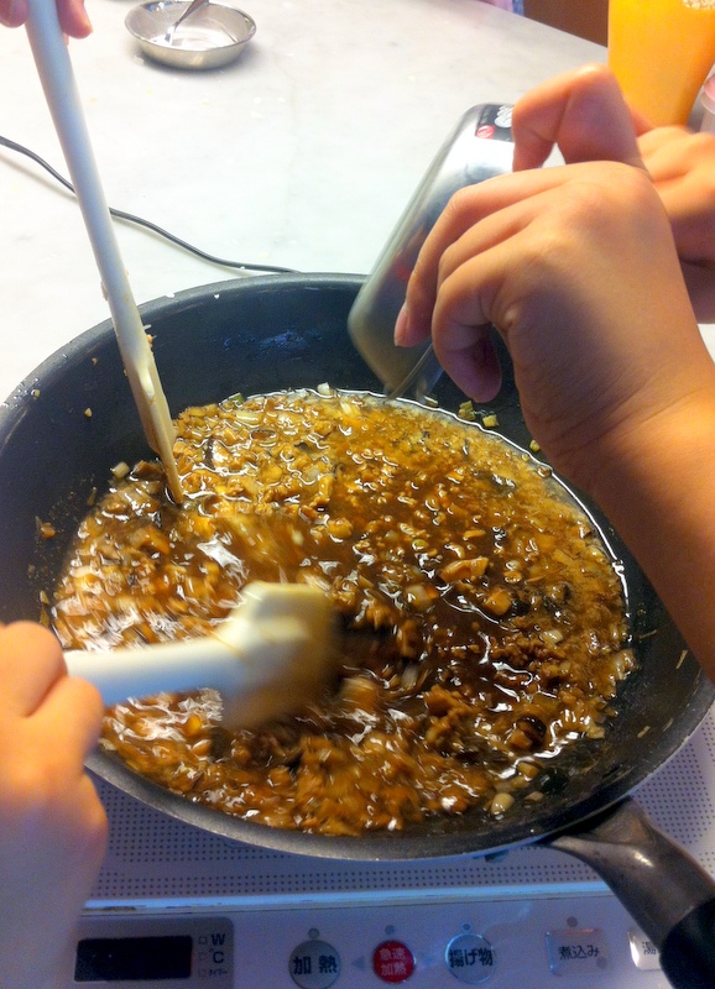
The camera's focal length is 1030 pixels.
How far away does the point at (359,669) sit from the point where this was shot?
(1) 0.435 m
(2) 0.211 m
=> 1
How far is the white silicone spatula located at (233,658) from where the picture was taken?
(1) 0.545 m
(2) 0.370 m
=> 2
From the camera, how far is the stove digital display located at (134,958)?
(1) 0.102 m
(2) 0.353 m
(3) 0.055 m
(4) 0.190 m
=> 2
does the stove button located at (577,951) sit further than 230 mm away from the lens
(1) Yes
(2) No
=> 1
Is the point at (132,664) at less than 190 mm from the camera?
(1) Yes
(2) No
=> 2
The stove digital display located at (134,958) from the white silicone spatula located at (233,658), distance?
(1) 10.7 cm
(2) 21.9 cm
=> 1
